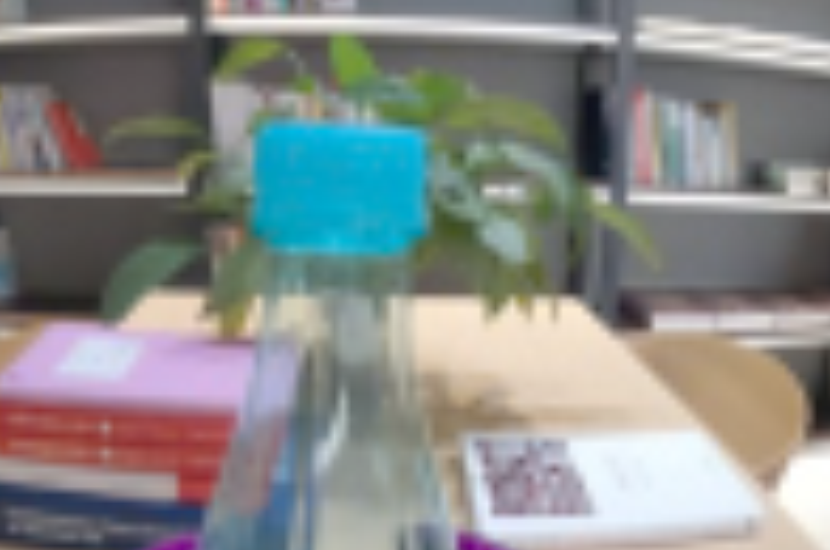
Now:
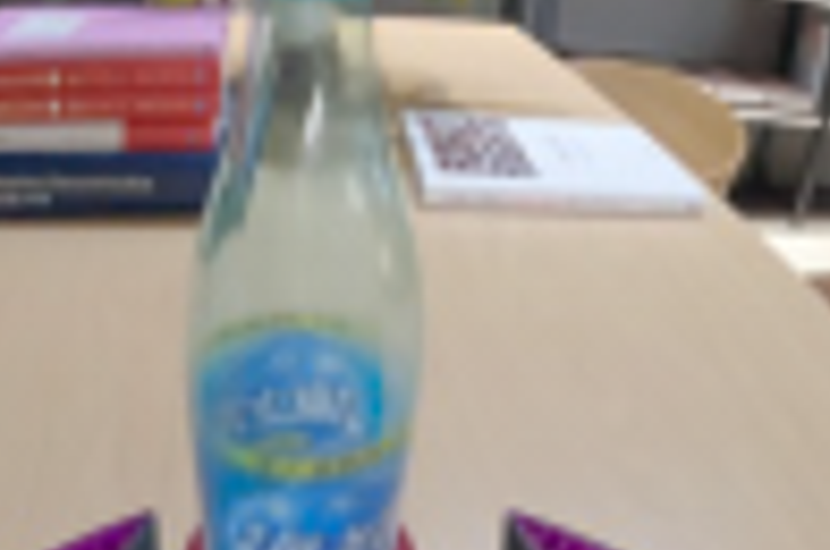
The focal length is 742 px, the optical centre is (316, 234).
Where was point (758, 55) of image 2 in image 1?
[820, 272]
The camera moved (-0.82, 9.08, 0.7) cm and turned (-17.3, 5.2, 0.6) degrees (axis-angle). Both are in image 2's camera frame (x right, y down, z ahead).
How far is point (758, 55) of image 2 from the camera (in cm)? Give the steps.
Match in image 1: (820, 272)
Lens distortion: too large to triangulate
Estimated depth: about 225.5 cm
